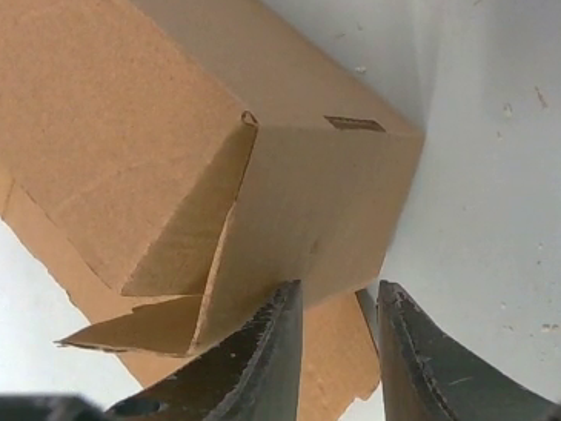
Point column 0, row 364 lies at roughly 407 mm from the camera.
The camera is separated from point column 134, row 249 by 128 mm.
The z-distance from the camera to point column 169, row 123 is 126 mm.
From the lens, point column 537, row 102 is about 169 mm away.
From where the picture was taken, point column 206, row 134 is about 122 mm away.
The distance between the lens and point column 518, row 116 is 173 mm.
Looking through the camera, point column 484, row 398 is about 74 mm away.
